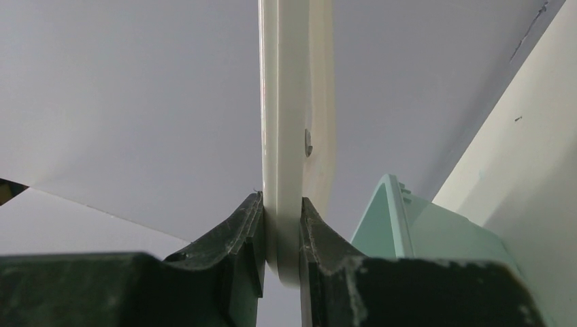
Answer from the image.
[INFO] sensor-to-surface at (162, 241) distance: 77 centimeters
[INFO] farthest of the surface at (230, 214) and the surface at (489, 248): the surface at (230, 214)
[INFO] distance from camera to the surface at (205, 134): 62 centimeters
